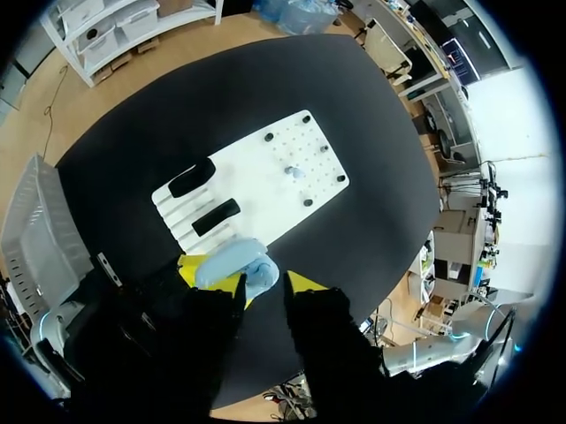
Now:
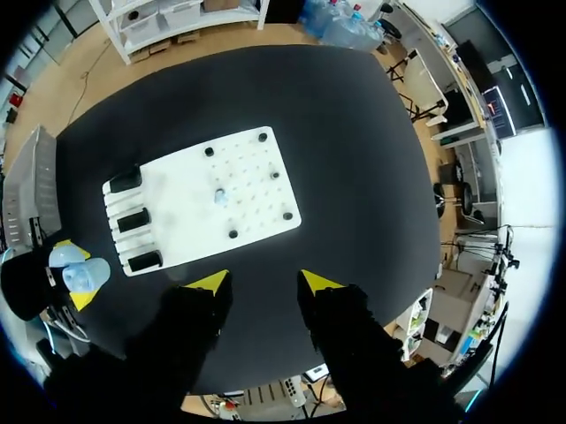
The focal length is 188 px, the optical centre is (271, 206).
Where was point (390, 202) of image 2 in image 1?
[397, 155]
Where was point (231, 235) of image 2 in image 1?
[306, 204]
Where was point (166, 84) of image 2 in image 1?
[193, 81]
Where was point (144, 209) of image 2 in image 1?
[230, 200]
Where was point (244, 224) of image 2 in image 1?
[312, 193]
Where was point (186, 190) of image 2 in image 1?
[257, 175]
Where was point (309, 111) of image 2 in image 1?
[327, 94]
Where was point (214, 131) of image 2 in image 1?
[261, 119]
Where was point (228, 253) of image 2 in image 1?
[307, 220]
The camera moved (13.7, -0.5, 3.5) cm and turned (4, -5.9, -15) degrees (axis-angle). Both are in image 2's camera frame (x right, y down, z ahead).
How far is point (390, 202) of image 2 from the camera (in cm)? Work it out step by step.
Same point in image 1: (397, 155)
Lens distortion: too large to triangulate
Estimated depth ≈ 31.4 cm
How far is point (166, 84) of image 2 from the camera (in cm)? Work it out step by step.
Same point in image 1: (193, 81)
Lens distortion: too large to triangulate
Estimated depth ≈ 24.1 cm
